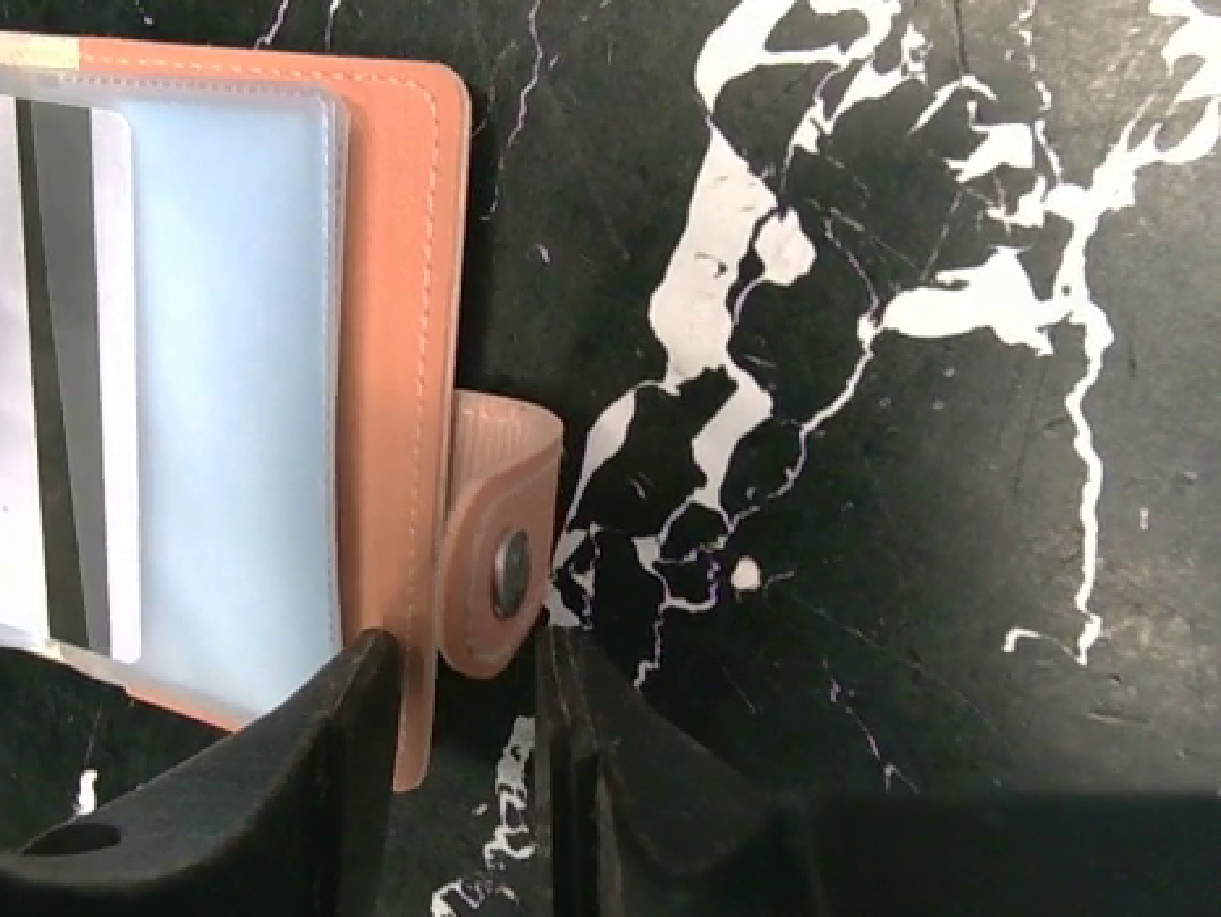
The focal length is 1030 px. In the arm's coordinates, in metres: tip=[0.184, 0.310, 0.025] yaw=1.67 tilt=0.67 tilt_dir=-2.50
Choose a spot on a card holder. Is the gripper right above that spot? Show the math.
Card holder: pixel (446, 475)
Going straight down, the gripper lands at: (464, 647)
Offset right in the image ≈ -0.002 m
Offset up in the image ≈ 0.025 m
Image right, in the arm's axes = (cos(yaw), sin(yaw)) = (cos(1.67), sin(1.67)) = (-0.099, 0.995)
Image up, in the arm's axes = (-sin(yaw), cos(yaw)) = (-0.995, -0.099)
Move = offset right × image right + offset up × image up = -0.002 × (-0.099, 0.995) + 0.025 × (-0.995, -0.099) = (-0.025, -0.004) m
Target = tip + move = (0.184, 0.310) + (-0.025, -0.004) = (0.159, 0.306) m
Length of the move = √((-0.025)² + (-0.004)²) = 0.025 m
Lined up (within 0.02 m)? 0.025 ≥ 0.02, so no
